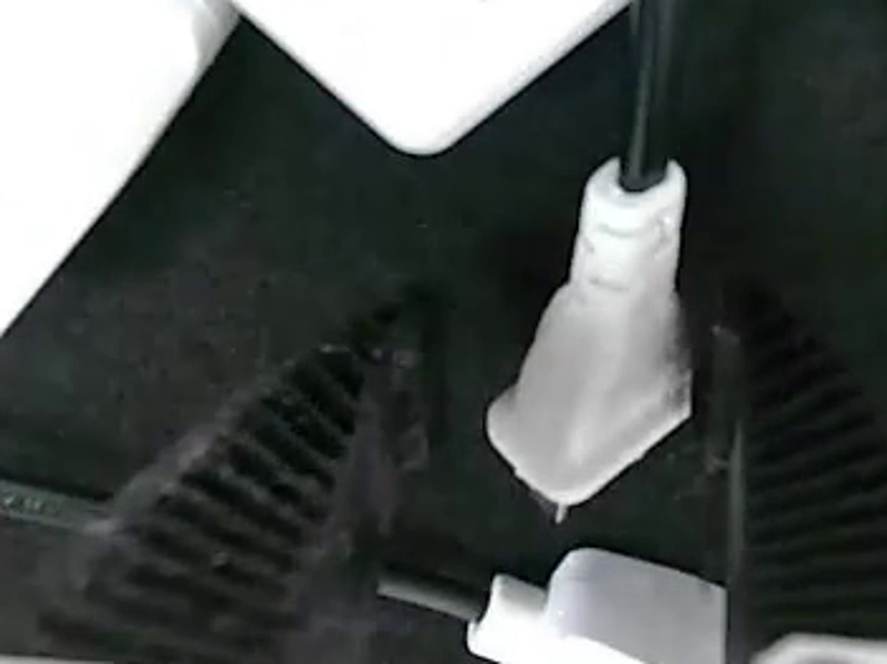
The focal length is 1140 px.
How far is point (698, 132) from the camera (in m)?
0.12
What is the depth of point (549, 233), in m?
0.13
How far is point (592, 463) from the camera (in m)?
0.13
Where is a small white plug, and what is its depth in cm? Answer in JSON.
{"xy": [597, 395], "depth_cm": 12.1}
